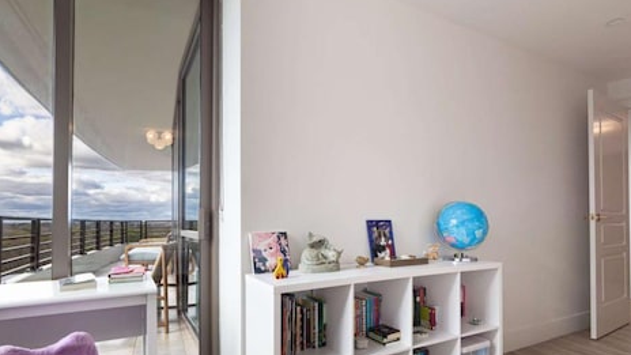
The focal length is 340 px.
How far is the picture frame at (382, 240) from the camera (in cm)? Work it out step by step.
Opposite edges: (369, 219), (375, 261)
Real size ≈ 26.3 cm
Size in pixels = √((375 − 369)² + (261 − 219)²) = 42 px
Depth = focal length × real size ÷ size in pixels = 340 × 26.3 ÷ 42 = 212.9 cm
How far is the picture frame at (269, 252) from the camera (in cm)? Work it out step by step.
Opposite edges: (267, 231), (267, 272)
Real size ≈ 21.3 cm
Size in pixels = 272 − 231 = 41 px
Depth = focal length × real size ÷ size in pixels = 340 × 21.3 ÷ 41 = 176.6 cm
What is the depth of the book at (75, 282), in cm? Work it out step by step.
Opposite edges: (59, 284), (96, 279)
Real size ≈ 16.7 cm
Size in pixels = √((96 − 59)² + (284 − 279)²) = 37 px
Depth = focal length × real size ÷ size in pixels = 340 × 16.7 ÷ 37 = 153.5 cm
